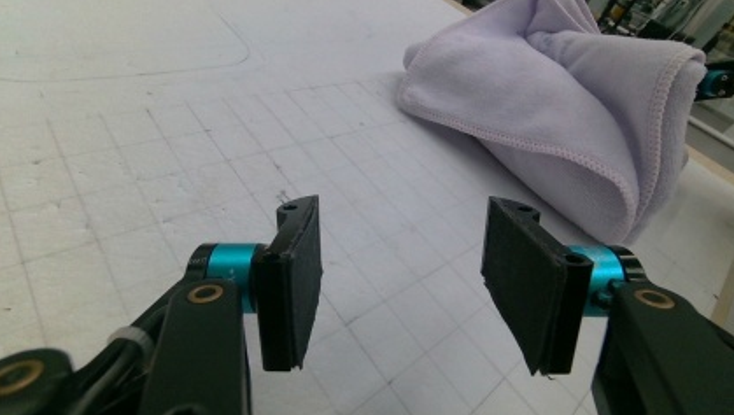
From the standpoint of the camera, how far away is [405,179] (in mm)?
208

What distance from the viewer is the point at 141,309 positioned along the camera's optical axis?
0.397 feet

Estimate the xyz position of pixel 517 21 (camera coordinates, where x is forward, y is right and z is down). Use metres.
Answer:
(0.292, 0.116, -0.143)

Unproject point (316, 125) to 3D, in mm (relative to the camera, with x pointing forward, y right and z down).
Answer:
(219, -29, -47)

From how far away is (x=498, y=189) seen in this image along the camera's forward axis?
0.742 ft

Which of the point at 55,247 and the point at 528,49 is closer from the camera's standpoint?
the point at 55,247

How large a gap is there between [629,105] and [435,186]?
117mm

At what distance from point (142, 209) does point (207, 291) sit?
10.7cm

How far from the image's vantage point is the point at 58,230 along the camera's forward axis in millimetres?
131

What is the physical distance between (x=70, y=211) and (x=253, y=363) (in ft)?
0.292

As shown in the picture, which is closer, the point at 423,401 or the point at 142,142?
the point at 423,401

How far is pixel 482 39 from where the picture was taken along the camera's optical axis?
26.8cm

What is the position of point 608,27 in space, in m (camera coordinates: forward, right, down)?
(2.483, 1.589, -1.187)

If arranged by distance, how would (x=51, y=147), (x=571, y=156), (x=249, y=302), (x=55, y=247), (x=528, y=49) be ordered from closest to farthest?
(x=249, y=302)
(x=55, y=247)
(x=51, y=147)
(x=571, y=156)
(x=528, y=49)

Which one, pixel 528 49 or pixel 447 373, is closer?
pixel 447 373

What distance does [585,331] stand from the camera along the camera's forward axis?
0.169 m

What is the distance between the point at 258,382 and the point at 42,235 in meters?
0.090

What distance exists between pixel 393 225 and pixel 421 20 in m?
0.317

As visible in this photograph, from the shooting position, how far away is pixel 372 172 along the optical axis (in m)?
0.203

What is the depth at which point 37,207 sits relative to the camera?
135mm

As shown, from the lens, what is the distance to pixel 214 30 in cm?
26.3

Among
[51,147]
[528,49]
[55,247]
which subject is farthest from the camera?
[528,49]

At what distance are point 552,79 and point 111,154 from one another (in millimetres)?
242
